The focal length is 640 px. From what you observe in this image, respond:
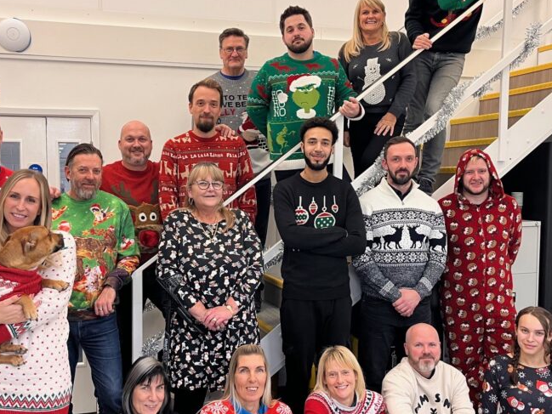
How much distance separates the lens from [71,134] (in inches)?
160

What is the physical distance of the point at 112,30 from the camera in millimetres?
4095

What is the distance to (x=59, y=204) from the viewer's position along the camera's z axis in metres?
2.72

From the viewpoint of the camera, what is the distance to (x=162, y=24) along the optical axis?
427cm

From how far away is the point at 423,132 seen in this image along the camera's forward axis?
346 cm

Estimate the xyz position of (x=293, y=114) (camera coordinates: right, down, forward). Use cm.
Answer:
(9, -49, 339)

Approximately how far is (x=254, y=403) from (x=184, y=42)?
2.63 m

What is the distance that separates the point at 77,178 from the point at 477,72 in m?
3.59

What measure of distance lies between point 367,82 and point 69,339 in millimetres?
2058

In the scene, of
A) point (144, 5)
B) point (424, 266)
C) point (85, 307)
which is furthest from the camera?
point (144, 5)

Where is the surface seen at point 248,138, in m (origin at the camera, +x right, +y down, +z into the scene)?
(-0.16, -0.41, 3.79)

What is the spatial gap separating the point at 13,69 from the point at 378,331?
2698mm

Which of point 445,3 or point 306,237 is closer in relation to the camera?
point 306,237

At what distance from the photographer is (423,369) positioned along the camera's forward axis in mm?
2835

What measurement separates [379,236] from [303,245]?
46cm

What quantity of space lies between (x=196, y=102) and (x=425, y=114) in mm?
1352

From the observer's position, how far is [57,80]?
4.02m

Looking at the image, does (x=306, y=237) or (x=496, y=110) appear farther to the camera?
(x=496, y=110)

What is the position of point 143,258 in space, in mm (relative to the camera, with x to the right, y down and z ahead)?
(-657, 257, 3134)

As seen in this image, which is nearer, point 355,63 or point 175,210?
point 175,210

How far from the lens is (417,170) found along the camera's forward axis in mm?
3554

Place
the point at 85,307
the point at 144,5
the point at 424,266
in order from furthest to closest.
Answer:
the point at 144,5 > the point at 424,266 > the point at 85,307

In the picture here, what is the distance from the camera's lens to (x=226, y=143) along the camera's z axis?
321 cm
